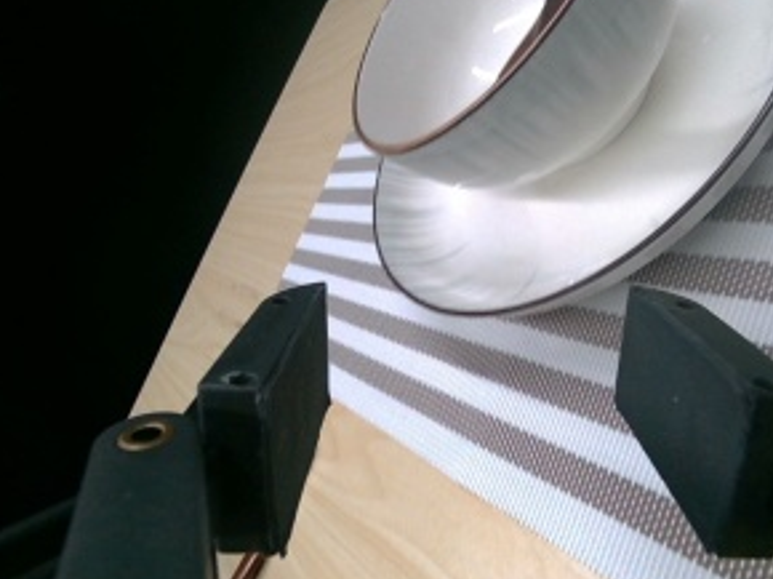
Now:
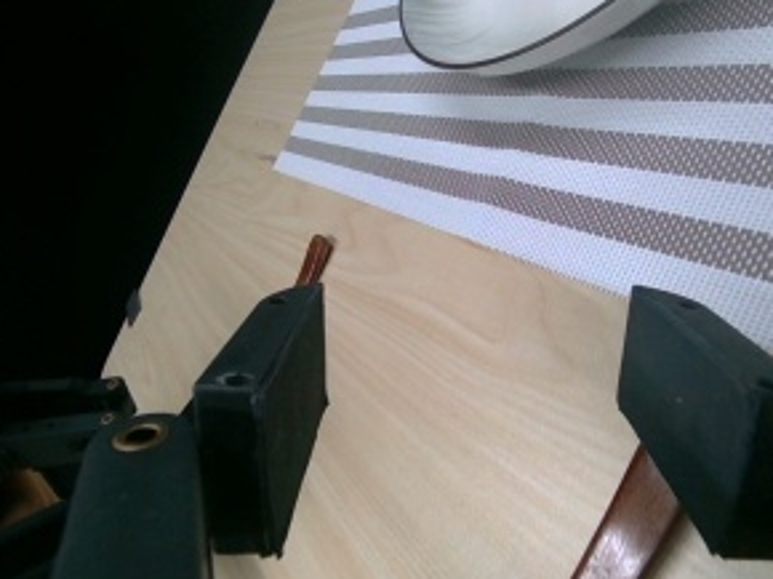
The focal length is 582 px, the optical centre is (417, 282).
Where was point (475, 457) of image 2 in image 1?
out of view
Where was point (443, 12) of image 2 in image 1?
[418, 222]
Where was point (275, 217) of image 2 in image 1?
hidden
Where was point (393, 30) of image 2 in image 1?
[367, 215]
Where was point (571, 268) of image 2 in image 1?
[570, 542]
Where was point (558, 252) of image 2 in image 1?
[554, 519]
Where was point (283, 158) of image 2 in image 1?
hidden
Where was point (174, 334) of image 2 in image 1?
hidden
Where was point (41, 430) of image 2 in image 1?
out of view
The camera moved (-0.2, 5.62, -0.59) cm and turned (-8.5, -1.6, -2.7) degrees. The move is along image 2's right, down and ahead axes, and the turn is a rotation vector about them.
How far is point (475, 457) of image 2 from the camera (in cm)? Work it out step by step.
In image 1: out of view, so can't triangulate
Depth by eye ≈ 18.3 cm
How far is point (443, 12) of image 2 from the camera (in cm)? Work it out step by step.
In image 1: (418, 222)
Lens distortion: small
Without the rotation = (418, 222) rotated by (8.5, 1.6, 2.7) degrees = (440, 133)
Disparity in y = 133 - 12 = 121 px
Pixels from centre = 133 - 282 = -149 px
Depth = (focal length × move down - pixels from centre × move ahead) / disparity = (582 × 5.62 - (-149) × (-0.59)) / 121 = (3270.84 - 87.91) / 121 = 3182.93 / 121 = 26.3 cm
